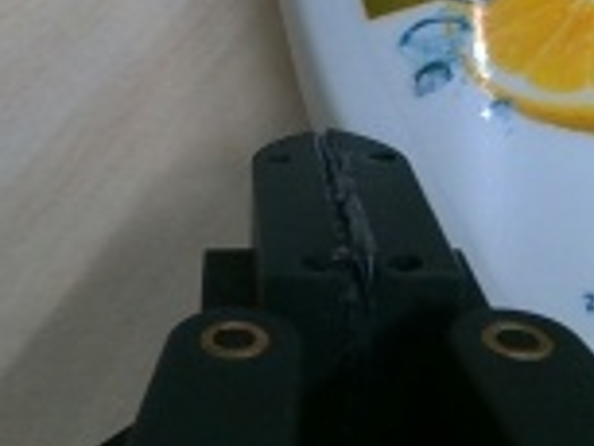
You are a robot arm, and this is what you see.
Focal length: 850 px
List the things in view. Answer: A black gripper, a white item printed with a citrus slice and blue droplets, and a pale beige surface are in view.
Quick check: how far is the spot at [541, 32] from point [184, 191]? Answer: 5.6 cm.
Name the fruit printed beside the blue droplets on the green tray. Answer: The surface with the fruit print is white, not green, and the fruit looks like an orange or lemon slice.
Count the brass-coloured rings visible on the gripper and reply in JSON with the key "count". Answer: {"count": 2}
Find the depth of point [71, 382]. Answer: 11.6 cm.
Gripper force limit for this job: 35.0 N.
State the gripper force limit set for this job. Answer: 35.0 N
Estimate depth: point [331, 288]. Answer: 7.8 cm.
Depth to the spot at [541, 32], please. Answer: 11.8 cm.
